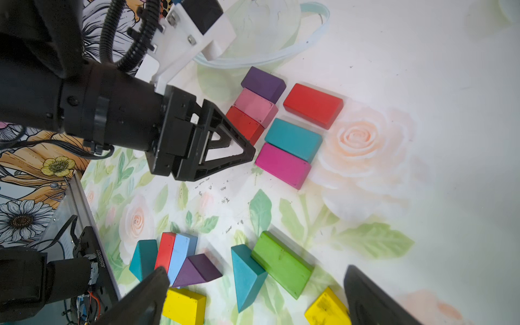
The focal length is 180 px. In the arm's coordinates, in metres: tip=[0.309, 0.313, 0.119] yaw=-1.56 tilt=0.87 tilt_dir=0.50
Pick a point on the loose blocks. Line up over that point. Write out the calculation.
Loose blocks: pixel (280, 264)
Going straight down, the gripper lands at: (307, 250)
Gap right in the image ≈ -0.023 m
Gap up in the image ≈ -0.013 m
Image right, in the arm's axes = (cos(yaw), sin(yaw)) = (cos(-1.56), sin(-1.56)) = (0.011, -1.000)
Image up, in the arm's axes = (-sin(yaw), cos(yaw)) = (1.000, 0.011)
Move = gap right × image right + gap up × image up = -0.023 × (0.011, -1.000) + (-0.013) × (1.000, 0.011) = (-0.013, 0.023) m
Target = tip + move = (0.309, 0.313) + (-0.013, 0.023) = (0.296, 0.336) m
Distance to move = √((-0.013)² + 0.023²) = 0.026 m
Lined up to begin with (within 0.02 m)? 0.026 ≥ 0.02, so no
